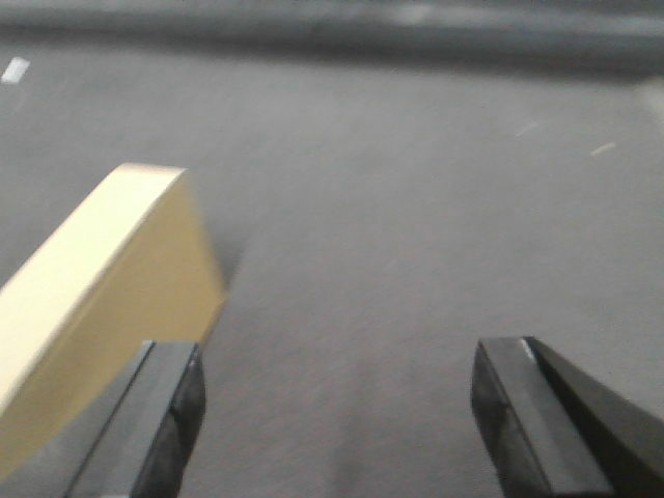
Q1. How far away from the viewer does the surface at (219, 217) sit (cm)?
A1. around 59.6cm

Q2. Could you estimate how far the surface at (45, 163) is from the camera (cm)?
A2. around 69.8cm

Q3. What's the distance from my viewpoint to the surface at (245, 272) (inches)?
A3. around 21.0in

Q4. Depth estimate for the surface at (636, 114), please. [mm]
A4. around 683mm

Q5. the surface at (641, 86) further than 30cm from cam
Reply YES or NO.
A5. YES

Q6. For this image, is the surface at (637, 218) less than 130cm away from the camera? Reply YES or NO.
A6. YES

